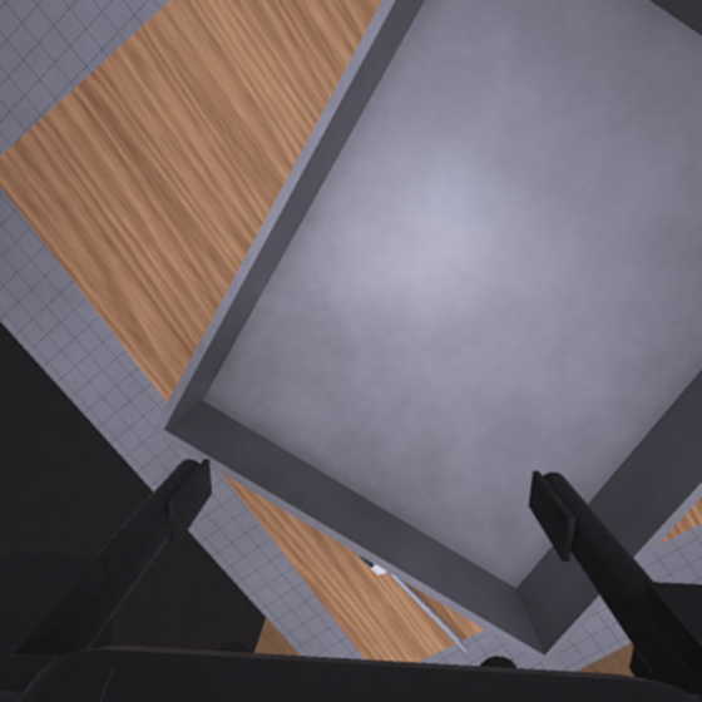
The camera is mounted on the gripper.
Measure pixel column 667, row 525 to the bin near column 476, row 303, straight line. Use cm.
14.6 cm.

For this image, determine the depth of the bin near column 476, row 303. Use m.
0.239 m.

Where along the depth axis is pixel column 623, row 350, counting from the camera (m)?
0.238 m.

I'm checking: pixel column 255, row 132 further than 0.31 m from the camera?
Nope.

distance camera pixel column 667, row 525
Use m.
0.206 m.

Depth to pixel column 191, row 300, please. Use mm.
254 mm.

